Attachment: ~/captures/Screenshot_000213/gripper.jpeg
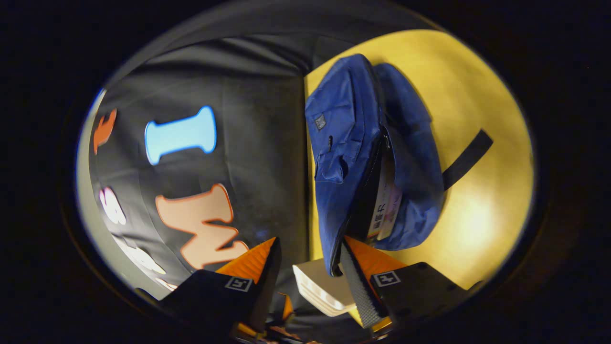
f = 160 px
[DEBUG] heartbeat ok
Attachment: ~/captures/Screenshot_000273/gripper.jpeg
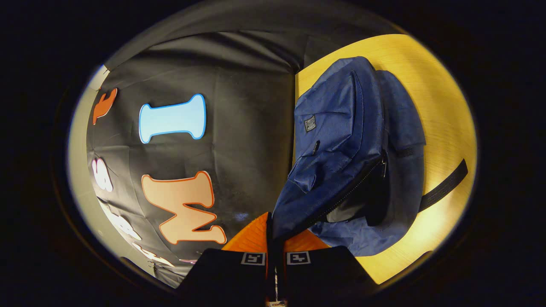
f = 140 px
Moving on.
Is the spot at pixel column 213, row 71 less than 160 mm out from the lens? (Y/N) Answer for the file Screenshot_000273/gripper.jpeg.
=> N
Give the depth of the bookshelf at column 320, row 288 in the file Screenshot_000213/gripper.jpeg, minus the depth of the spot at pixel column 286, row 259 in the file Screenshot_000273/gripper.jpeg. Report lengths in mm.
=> 247 mm
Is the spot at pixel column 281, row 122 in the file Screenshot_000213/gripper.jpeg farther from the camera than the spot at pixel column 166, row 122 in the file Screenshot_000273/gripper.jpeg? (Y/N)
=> Y
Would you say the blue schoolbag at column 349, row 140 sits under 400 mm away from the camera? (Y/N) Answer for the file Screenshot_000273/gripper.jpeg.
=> Y
